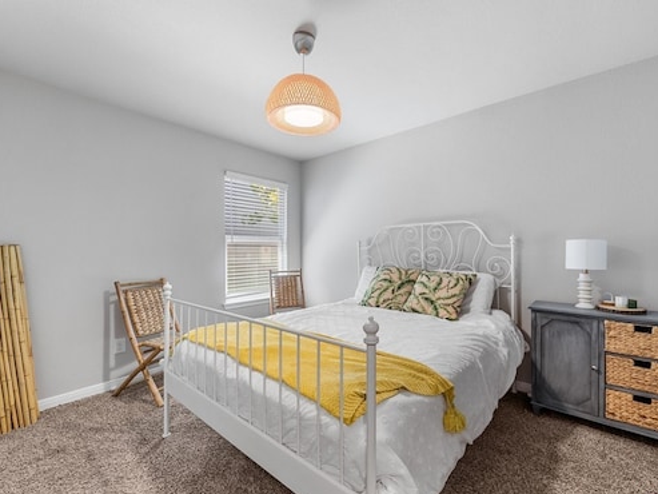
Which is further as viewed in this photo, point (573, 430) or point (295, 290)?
point (295, 290)

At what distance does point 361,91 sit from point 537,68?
125 centimetres

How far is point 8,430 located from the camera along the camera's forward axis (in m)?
2.21

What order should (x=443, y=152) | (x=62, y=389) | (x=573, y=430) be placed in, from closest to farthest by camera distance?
(x=573, y=430) → (x=62, y=389) → (x=443, y=152)

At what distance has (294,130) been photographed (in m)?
1.95

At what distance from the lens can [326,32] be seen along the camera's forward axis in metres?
1.97

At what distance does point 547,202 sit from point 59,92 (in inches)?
154

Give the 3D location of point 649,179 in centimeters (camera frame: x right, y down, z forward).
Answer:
(216, -45, 223)

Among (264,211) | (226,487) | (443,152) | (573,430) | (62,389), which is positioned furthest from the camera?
(264,211)

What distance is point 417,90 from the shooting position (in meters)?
2.65

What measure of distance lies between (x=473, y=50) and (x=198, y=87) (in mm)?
1981

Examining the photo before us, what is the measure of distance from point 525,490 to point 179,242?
10.6 feet

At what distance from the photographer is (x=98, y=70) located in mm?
2375

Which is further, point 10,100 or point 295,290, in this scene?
point 295,290

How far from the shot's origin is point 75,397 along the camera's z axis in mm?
2647

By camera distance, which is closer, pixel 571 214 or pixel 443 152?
pixel 571 214

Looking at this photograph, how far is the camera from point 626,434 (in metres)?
2.09

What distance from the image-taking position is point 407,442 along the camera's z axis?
1150 millimetres

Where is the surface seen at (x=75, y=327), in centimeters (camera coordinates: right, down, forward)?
(-201, 64, 269)

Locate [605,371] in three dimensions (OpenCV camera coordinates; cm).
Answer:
(176, 80, 209)

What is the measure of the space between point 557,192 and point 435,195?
1.01 m

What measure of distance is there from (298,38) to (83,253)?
7.66 ft

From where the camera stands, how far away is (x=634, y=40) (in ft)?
6.74
